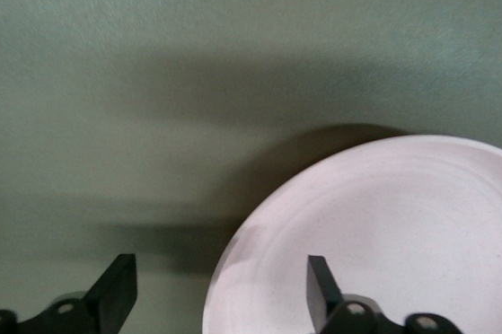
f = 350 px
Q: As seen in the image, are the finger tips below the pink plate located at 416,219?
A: Yes.
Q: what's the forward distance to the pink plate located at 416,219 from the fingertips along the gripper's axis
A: 0.4 inches.
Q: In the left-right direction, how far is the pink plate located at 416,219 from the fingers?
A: 3.8 inches to the right, approximately.
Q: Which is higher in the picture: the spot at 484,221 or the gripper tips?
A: The spot at 484,221 is higher in the picture.
